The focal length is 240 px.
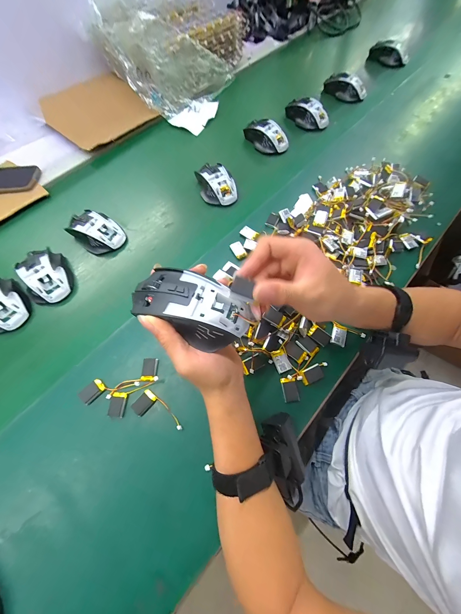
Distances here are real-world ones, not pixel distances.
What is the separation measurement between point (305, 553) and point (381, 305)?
0.665m

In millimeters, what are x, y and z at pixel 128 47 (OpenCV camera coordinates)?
(-242, -619, 572)

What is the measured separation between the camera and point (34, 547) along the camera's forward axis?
0.910 ft

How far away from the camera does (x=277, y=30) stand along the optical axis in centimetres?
87.9

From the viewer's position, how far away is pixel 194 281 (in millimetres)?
233

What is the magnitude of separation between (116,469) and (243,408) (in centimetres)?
19.7

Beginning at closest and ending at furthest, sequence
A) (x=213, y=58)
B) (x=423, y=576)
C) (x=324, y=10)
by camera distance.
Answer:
1. (x=423, y=576)
2. (x=213, y=58)
3. (x=324, y=10)

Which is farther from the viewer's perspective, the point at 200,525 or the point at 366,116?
the point at 366,116

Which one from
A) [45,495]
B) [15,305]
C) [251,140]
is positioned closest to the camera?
[45,495]

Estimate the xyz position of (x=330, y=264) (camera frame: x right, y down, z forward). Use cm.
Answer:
(9.9, -4.2, 23.7)

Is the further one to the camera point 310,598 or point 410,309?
point 410,309

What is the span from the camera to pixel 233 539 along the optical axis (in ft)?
0.755

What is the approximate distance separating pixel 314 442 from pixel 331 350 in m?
0.196

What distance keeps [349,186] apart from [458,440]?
45.7 cm

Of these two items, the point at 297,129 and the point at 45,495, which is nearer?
the point at 45,495

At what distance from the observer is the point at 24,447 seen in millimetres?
317

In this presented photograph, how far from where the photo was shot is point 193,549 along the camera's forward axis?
10.66 inches

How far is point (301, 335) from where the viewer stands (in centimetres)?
36.2

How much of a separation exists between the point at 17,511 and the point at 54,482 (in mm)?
48

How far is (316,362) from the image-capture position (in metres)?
0.352

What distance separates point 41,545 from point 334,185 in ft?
2.310

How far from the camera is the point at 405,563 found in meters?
0.273

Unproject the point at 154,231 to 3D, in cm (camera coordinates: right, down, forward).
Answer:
(-15.3, -15.3, 48.5)
